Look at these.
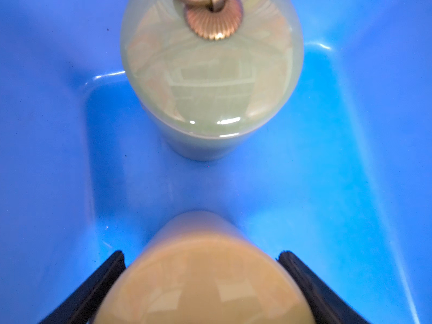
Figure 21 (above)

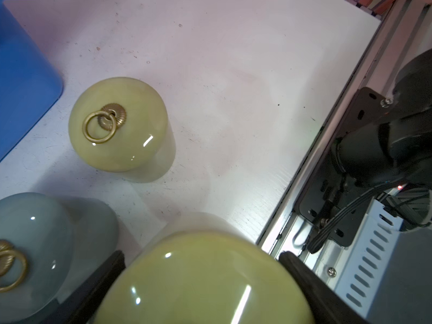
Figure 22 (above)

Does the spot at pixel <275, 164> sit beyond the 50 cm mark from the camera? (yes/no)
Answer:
no
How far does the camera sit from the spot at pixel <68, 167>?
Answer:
Depth: 21.0 cm.
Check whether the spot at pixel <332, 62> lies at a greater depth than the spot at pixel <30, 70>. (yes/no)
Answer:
yes
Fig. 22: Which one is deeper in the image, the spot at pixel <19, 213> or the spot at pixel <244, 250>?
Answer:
Farther: the spot at pixel <19, 213>
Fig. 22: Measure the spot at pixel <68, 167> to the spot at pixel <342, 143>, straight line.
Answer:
About 33.3 cm.
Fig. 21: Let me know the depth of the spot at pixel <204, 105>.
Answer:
7.2 cm from the camera.
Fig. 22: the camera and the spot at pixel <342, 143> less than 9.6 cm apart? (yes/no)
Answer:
no
